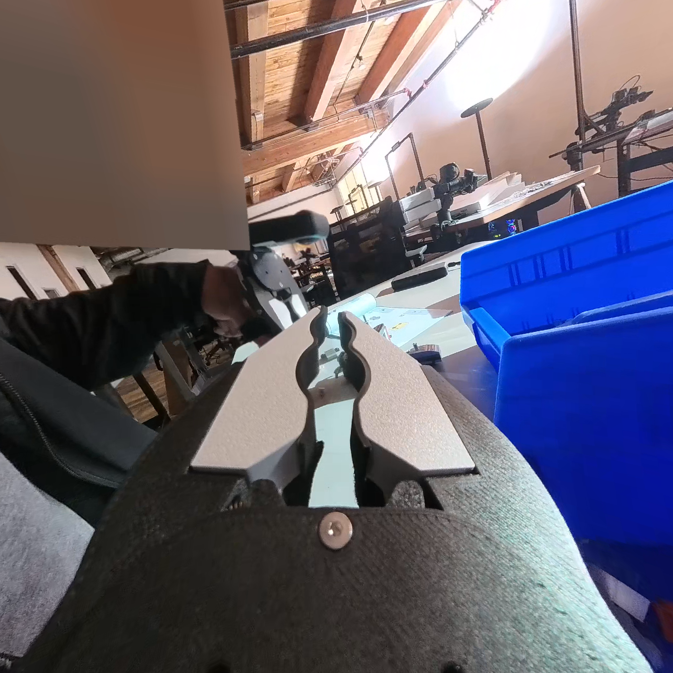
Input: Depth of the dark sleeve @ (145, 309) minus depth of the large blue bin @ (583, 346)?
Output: 9.2 inches more distance.
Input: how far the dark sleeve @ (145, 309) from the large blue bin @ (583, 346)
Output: ~15.6 inches
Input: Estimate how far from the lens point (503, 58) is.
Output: Point (503, 58) sits about 135.4 inches away.
